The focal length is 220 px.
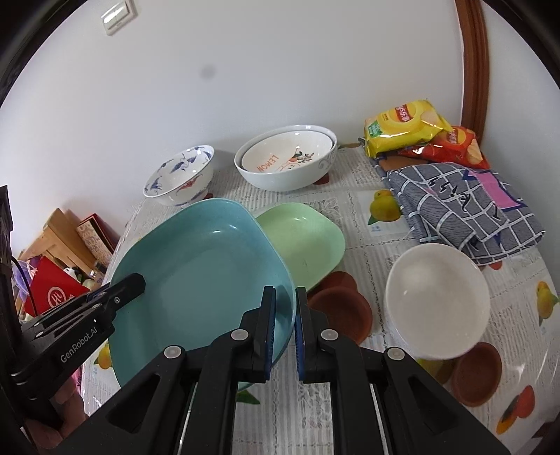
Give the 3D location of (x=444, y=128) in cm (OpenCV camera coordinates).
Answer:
(28.8, -19.7, 27.0)

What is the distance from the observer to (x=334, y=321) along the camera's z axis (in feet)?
0.681

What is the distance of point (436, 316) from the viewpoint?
189 mm

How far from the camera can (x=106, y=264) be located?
676 millimetres

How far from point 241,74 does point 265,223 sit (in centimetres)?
33.3

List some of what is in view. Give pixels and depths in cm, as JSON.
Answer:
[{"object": "folded cloth", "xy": [462, 207], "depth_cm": 24.3}, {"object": "lifted plate", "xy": [199, 277], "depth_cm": 14.7}]

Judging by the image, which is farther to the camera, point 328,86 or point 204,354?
point 328,86

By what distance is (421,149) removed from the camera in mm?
339

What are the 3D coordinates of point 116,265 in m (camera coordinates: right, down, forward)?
(-0.383, 0.060, 0.379)

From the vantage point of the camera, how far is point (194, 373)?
59 mm

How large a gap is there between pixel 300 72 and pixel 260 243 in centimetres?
42.2

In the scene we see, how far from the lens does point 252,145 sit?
16.83 inches

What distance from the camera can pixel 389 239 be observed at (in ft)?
0.907

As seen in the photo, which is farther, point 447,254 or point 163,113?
point 163,113

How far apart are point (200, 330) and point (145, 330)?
0.160 feet

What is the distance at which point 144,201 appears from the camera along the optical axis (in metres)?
0.524

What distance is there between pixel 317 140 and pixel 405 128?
0.593 feet

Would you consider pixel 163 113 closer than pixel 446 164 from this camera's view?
No
